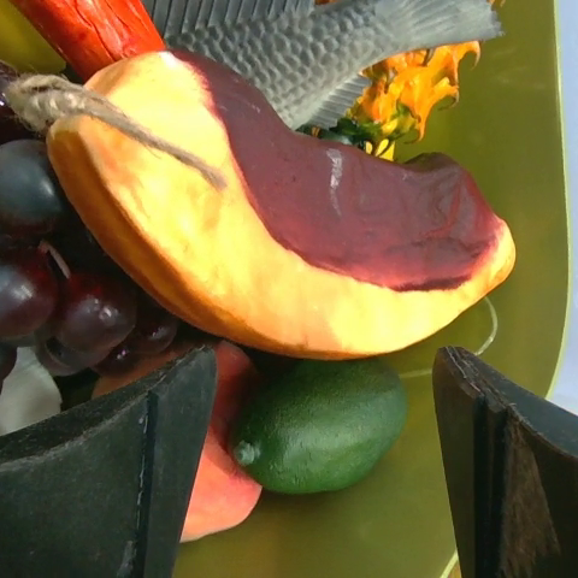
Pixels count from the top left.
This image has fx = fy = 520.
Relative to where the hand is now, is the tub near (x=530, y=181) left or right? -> right
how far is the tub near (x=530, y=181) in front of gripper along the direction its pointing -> The tub near (x=530, y=181): 0.152 meters.
